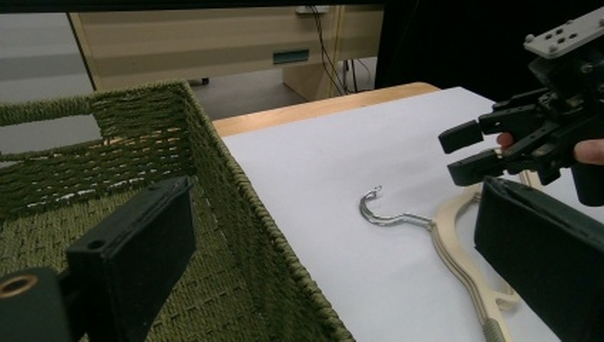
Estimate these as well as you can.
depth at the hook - 343mm
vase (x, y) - not visible
